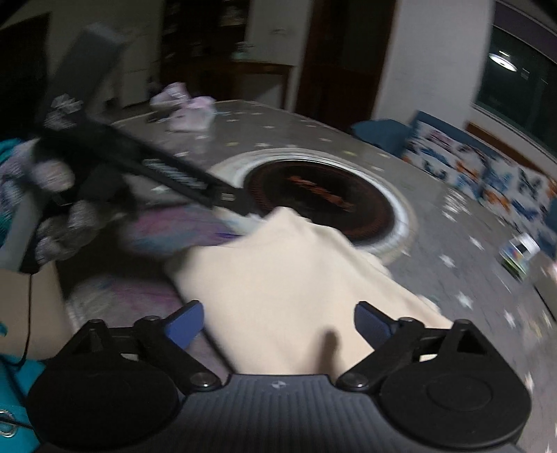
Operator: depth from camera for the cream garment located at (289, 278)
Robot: Close to 21.5 cm.
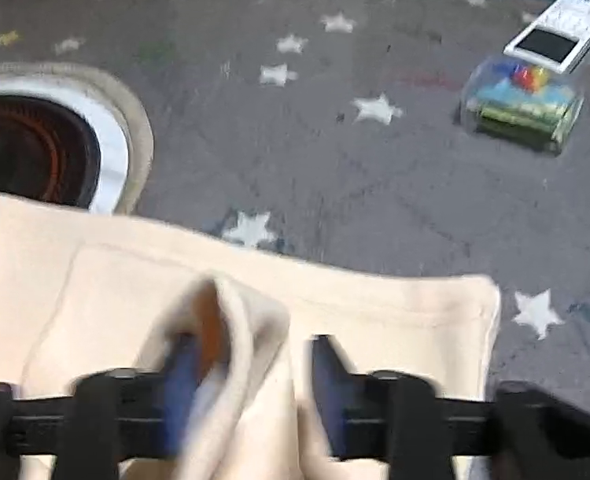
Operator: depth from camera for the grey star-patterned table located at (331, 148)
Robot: Close to 30.4 cm.
